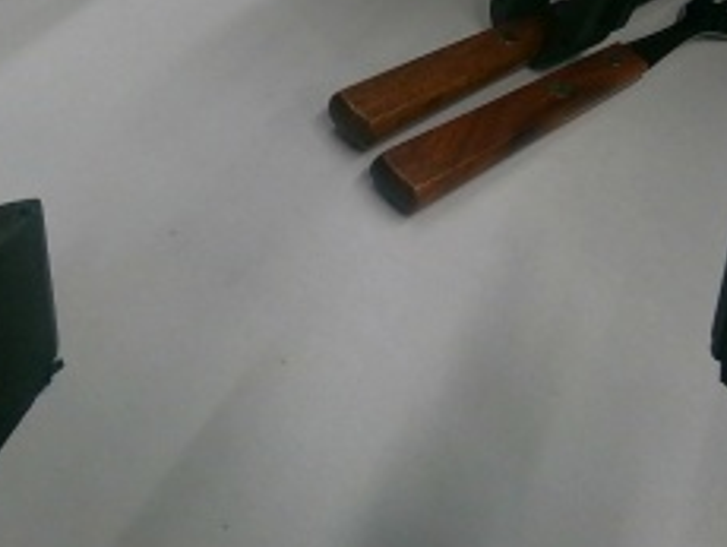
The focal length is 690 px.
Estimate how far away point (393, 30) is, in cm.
21.5
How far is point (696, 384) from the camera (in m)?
0.15
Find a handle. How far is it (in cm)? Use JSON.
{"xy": [428, 165], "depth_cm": 16.7}
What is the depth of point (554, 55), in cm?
20.5
